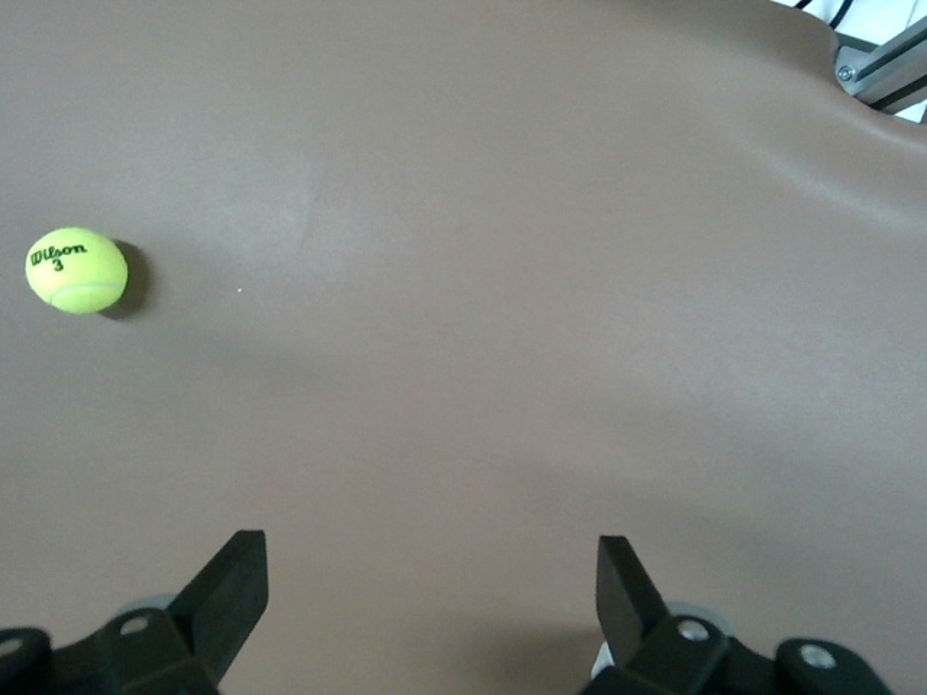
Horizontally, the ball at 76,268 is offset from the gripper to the left.
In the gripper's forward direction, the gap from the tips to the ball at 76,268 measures 27.4 cm.
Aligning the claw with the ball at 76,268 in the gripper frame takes 29.2 cm left and 10.4 cm up.
